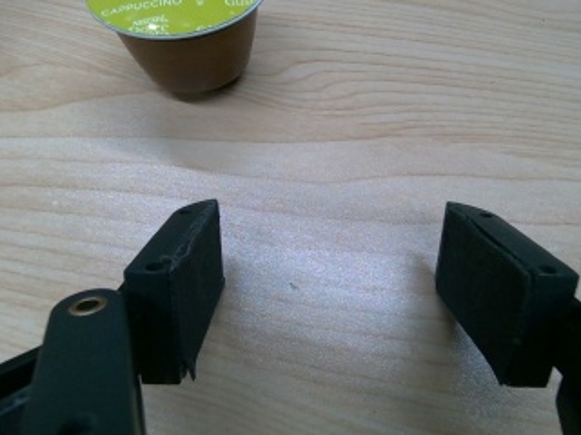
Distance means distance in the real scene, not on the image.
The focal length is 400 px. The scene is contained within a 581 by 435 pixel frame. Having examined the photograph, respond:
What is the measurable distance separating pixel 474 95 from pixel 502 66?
0.068 ft

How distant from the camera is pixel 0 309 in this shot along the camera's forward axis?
104 mm

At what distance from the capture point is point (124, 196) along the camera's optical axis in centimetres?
11.9

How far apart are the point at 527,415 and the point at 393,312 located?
0.124 ft

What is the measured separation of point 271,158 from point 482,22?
0.109m

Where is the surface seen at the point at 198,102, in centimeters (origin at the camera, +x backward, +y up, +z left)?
(-13.8, 4.0, 3.2)

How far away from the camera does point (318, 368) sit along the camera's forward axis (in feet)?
0.313

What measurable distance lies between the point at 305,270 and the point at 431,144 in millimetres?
61

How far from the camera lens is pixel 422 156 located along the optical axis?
12.6 cm

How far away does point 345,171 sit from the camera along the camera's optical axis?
0.405ft

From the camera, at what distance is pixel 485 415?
90mm

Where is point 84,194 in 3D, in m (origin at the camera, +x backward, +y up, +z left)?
(-0.120, 0.007, 0.062)

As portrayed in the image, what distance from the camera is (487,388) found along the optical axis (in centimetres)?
9.3

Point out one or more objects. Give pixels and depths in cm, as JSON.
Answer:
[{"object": "coffee capsule", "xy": [187, 46], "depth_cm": 10.8}]

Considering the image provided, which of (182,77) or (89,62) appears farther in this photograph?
(89,62)

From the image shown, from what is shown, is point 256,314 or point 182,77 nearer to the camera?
point 256,314

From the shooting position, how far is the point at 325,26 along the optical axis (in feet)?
0.517
